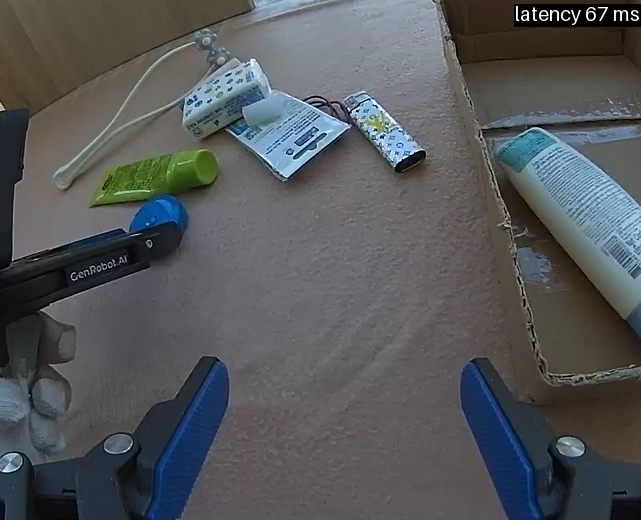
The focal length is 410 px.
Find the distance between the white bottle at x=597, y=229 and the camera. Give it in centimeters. around 15.2 cm
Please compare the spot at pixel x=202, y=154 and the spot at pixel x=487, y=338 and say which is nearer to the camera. the spot at pixel x=487, y=338
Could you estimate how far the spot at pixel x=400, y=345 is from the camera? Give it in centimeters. around 19.6 cm
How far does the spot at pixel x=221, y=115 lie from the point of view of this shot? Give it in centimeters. around 31.2 cm
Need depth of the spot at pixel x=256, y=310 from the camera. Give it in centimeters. around 23.3 cm
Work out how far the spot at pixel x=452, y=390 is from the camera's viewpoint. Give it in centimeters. around 17.7 cm
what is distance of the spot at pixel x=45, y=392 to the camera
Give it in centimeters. around 17.7 cm
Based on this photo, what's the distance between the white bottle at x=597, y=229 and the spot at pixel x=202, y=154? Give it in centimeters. around 25.9 cm
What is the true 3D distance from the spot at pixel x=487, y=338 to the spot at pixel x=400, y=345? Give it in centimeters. around 4.3 cm
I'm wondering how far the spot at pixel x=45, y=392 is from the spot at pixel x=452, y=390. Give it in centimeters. around 21.4 cm
